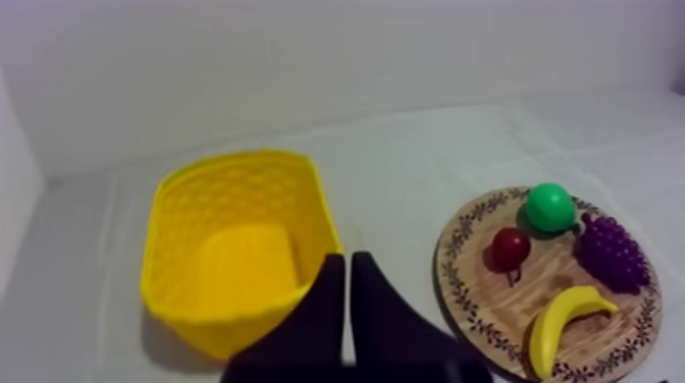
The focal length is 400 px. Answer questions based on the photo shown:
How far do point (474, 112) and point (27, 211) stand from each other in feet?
2.949

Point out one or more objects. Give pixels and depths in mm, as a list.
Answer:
- banana [551, 319]: 357 mm
- basket [185, 224]: 461 mm

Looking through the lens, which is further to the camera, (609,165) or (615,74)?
(615,74)

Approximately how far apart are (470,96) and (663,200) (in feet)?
1.475

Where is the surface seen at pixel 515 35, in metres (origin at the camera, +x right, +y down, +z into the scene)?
(0.359, -0.331, 0.713)

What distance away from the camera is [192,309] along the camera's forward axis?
0.418 meters

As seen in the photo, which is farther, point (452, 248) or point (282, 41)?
point (282, 41)

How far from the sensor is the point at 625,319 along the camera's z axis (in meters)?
0.378

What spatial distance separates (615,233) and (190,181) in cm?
55.0

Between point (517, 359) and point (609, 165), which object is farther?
point (609, 165)

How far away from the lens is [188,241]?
1.525 feet

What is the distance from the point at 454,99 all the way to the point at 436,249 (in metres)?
0.396

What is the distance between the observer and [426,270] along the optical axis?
478mm

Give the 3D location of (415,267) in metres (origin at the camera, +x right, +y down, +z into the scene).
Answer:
(0.092, 0.091, 0.483)

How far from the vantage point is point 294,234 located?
50.9 centimetres

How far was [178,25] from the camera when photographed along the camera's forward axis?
21.79 inches

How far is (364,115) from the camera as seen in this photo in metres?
0.748

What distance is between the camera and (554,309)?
36.7 centimetres
